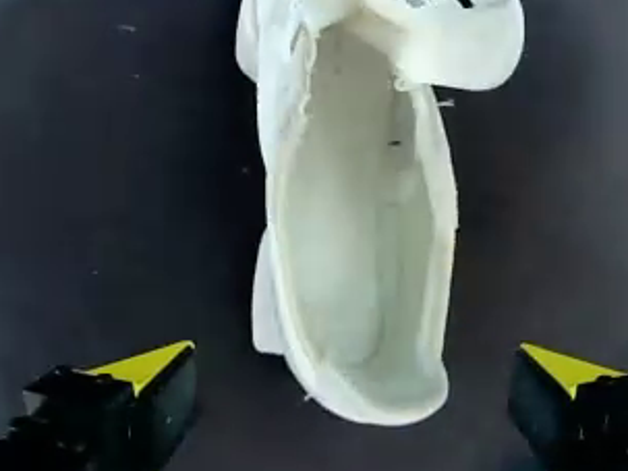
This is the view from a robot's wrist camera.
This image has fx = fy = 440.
Check the photo: how much farther is point 481,262 than point 32,196? Report lengths in inches. Digits only.
=> 1.7
Check the photo: how much farther is point 197,96 than point 417,349? Report lengths in inches. Digits only.
=> 2.7
Check the photo: how much farther is point 3,167 than point 564,380? Report lengths in inches. Digits only.
=> 5.9
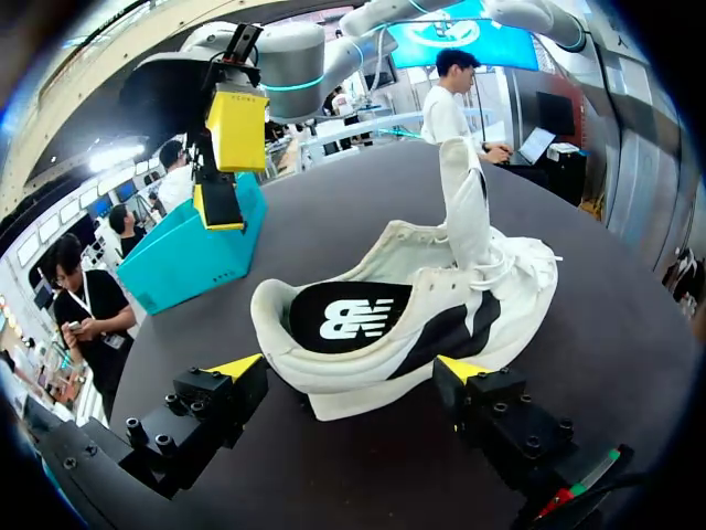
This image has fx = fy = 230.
Check the photo: how much farther is point 381,139 than point 397,124? Report lengths in inches. Digits only.
=> 108.6
Check the photo: how much farther is point 391,190 than point 189,122? Report lengths in inches. Digits only.
=> 15.4
Check the photo: how much farther is point 420,277 than point 243,148? Report lengths in inches. Digits only.
=> 1.5
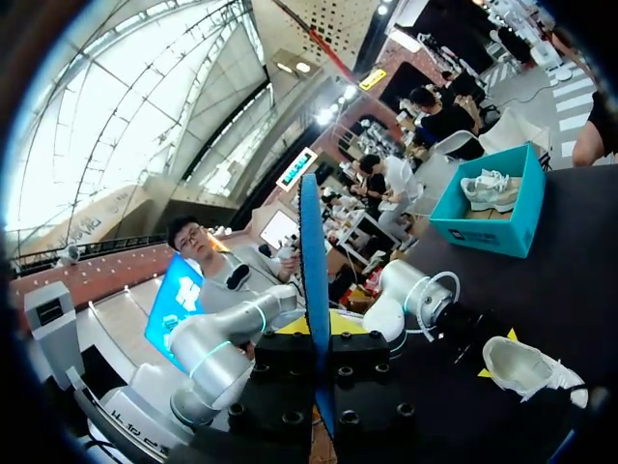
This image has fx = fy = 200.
Check the photo: how much farther is point 249,126 than point 473,136? Report lengths in inches. Digits only.
=> 179.3
